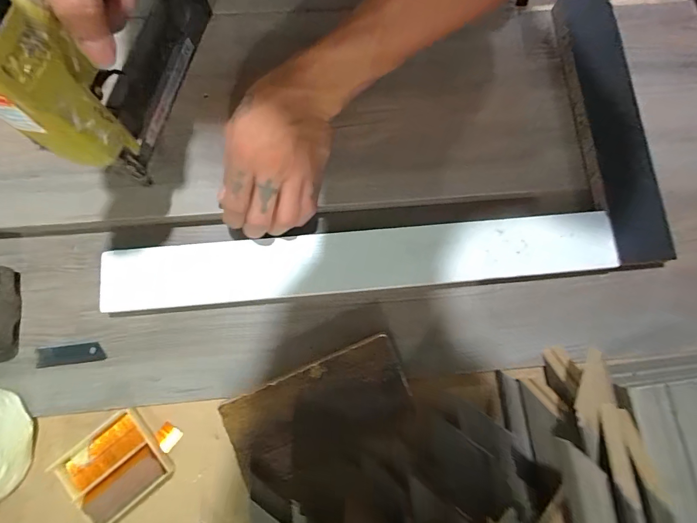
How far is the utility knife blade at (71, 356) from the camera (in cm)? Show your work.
Opposite edges: (36, 359), (105, 351)
Real size ≈ 6.0 cm
Size in the image = √((105 - 36)² + (359 - 351)²) = 69 px
Focal length ≈ 350 px
Depth = focal length × real size / size in the image = 350 × 6.0 / 69 = 30.4 cm
